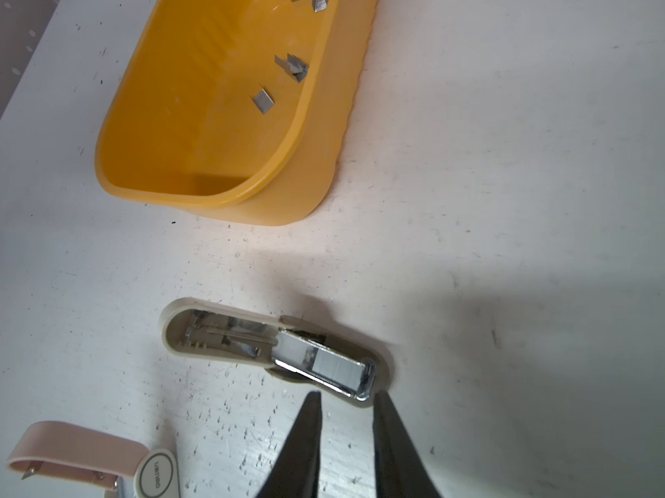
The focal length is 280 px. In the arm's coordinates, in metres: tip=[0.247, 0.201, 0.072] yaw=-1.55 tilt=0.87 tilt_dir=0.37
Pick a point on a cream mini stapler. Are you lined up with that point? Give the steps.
Cream mini stapler: at (277, 345)
Spot straight below the gripper: (387, 383)
Error right in the picture ≈ -0.057 m
Error up in the picture ≈ 0.019 m
Picture right, in the arm's axes = (cos(yaw), sin(yaw)) = (cos(-1.55), sin(-1.55)) = (0.021, -1.000)
Picture up, in the arm's axes = (-sin(yaw), cos(yaw)) = (1.000, 0.021)
Move = error right × picture right + error up × picture up = -0.057 × (0.021, -1.000) + 0.019 × (1.000, 0.021) = (0.018, 0.057) m
New position = tip + move = (0.247, 0.201) + (0.018, 0.057) = (0.265, 0.258) m
Length of the move = √(0.018² + 0.057²) = 0.060 m
Lined up (within 0.02 m)? 0.060 ≥ 0.02, so no
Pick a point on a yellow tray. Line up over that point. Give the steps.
Yellow tray: at (294, 190)
Spot straight below the gripper: (387, 383)
Error right in the picture ≈ -0.036 m
Error up in the picture ≈ 0.094 m
Picture right, in the arm's axes = (cos(yaw), sin(yaw)) = (cos(-1.55), sin(-1.55)) = (0.021, -1.000)
Picture up, in the arm's axes = (-sin(yaw), cos(yaw)) = (1.000, 0.021)
Move = error right × picture right + error up × picture up = -0.036 × (0.021, -1.000) + 0.094 × (1.000, 0.021) = (0.093, 0.038) m
New position = tip + move = (0.247, 0.201) + (0.093, 0.038) = (0.340, 0.239) m
Length of the move = √(0.093² + 0.038²) = 0.100 m
Lined up already (within 0.02 m)? 0.100 ≥ 0.02, so no
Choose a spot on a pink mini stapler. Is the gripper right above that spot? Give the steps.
Pink mini stapler: at (78, 452)
Spot straight below the gripper: (387, 383)
Error right in the picture ≈ -0.147 m
Error up in the picture ≈ -0.029 m
Picture right, in the arm's axes = (cos(yaw), sin(yaw)) = (cos(-1.55), sin(-1.55)) = (0.021, -1.000)
Picture up, in the arm's axes = (-sin(yaw), cos(yaw)) = (1.000, 0.021)
Move = error right × picture right + error up × picture up = -0.147 × (0.021, -1.000) + (-0.029) × (1.000, 0.021) = (-0.032, 0.146) m
New position = tip + move = (0.247, 0.201) + (-0.032, 0.146) = (0.215, 0.347) m
Length of the move = √((-0.032)² + 0.146²) = 0.149 m
Lined up (within 0.02 m)? 0.149 ≥ 0.02, so no
